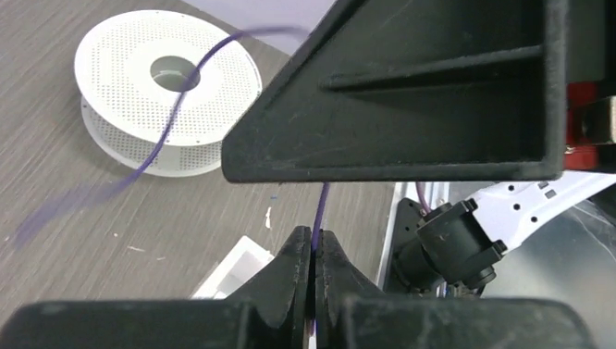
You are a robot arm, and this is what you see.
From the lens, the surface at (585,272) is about 62.4 cm away.
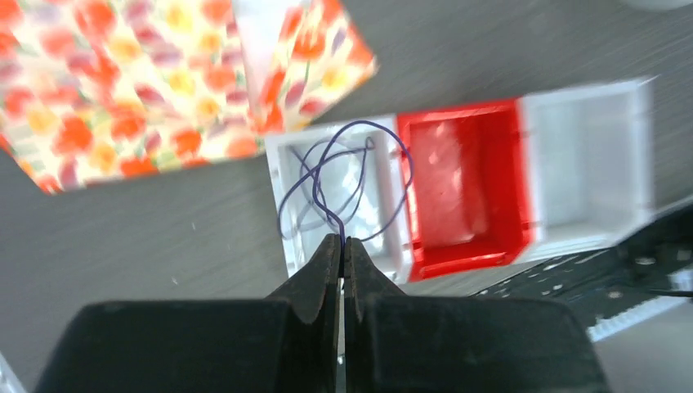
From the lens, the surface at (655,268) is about 43.2 cm away.
